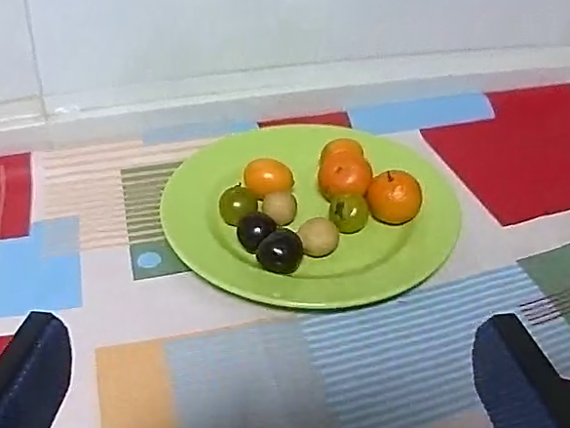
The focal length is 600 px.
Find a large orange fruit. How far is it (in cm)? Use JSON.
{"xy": [395, 196], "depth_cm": 41.9}
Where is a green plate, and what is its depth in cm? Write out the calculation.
Position in the image: (378, 262)
Endpoints: (161, 216), (460, 216)
Apparent size = 460 - 161 = 299 px
True size ≈ 21.5 cm
Depth = focal length · true size / apparent size = 600 · 21.5 / 299 = 43.1 cm
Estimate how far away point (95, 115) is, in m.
0.504
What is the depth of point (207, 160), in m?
0.484
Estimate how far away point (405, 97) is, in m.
0.573
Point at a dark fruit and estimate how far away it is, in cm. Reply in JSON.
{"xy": [281, 253], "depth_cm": 37.8}
